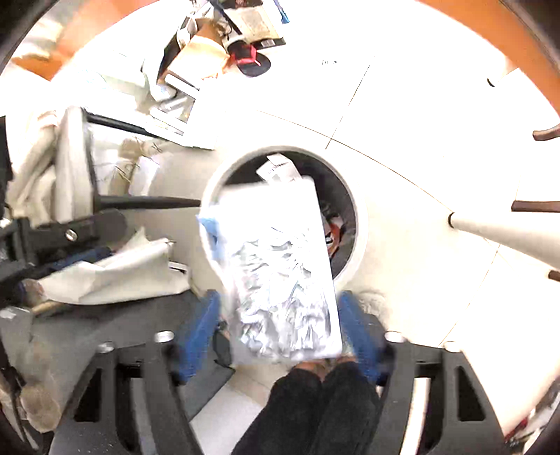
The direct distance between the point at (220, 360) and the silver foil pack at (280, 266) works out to 57 centimetres.
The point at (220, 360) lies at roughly 56 centimetres from the camera.
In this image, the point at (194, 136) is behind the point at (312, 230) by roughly 48 centimetres.
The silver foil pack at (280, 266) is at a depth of 13 centimetres.
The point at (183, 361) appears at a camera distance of 6 centimetres.
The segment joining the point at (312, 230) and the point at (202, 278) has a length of 62 centimetres.
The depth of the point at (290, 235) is 13 centimetres.
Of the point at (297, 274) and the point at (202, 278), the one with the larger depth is the point at (202, 278).
